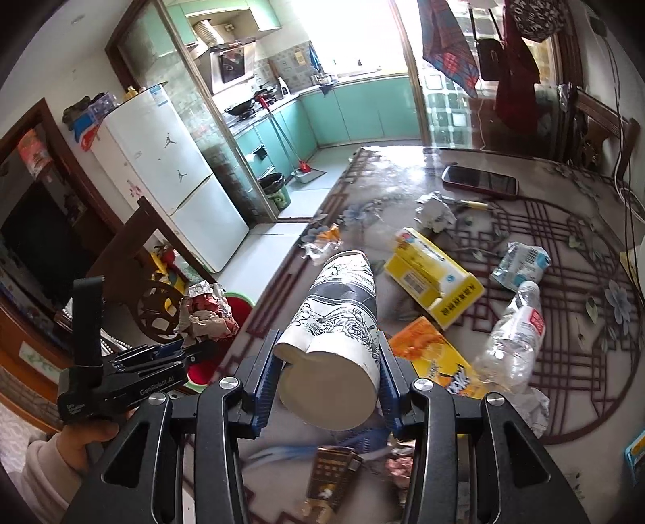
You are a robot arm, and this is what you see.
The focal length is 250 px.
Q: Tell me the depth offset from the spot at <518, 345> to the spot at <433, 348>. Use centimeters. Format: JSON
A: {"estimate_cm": 7.5}
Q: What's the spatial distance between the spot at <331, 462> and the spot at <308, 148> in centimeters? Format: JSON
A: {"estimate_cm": 286.6}
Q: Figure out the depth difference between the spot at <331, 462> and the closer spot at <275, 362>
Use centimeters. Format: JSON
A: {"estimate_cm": 10.5}
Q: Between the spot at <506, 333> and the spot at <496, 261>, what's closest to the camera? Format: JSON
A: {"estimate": "spot at <506, 333>"}
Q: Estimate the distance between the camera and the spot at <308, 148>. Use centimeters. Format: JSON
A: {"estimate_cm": 257.2}
